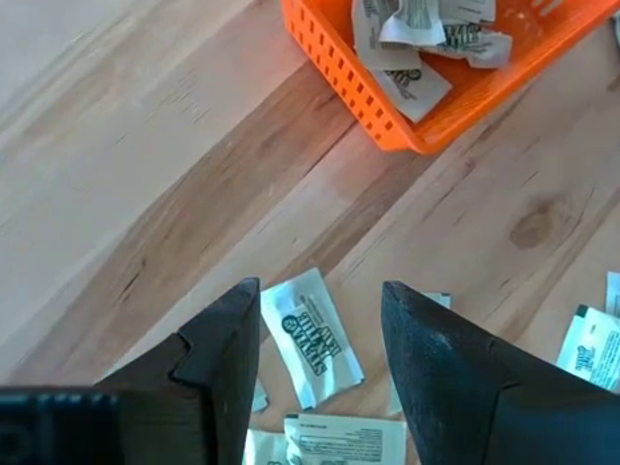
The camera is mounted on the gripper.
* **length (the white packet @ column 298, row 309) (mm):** 60
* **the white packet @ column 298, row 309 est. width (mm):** 34
